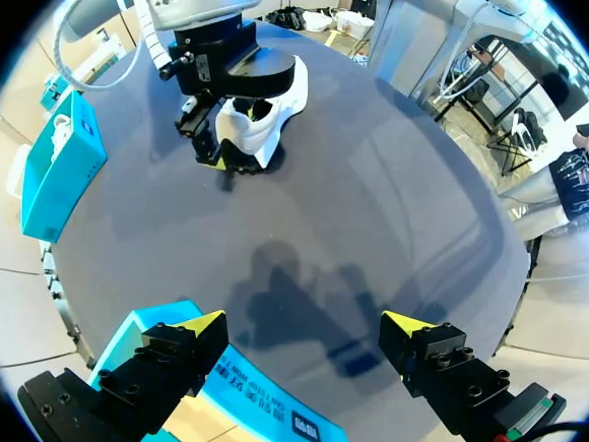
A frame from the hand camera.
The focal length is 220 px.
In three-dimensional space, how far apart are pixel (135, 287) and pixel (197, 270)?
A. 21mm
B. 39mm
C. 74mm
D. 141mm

D

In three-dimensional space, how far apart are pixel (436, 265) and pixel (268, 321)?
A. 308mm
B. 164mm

A

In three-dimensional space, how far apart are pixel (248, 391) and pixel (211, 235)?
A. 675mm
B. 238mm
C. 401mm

B

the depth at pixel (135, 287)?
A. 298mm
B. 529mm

A

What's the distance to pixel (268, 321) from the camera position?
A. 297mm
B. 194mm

A

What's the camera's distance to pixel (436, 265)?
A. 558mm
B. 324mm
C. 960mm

B

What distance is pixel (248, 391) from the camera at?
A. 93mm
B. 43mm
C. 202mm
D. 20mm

C

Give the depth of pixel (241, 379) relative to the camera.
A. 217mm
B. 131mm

A

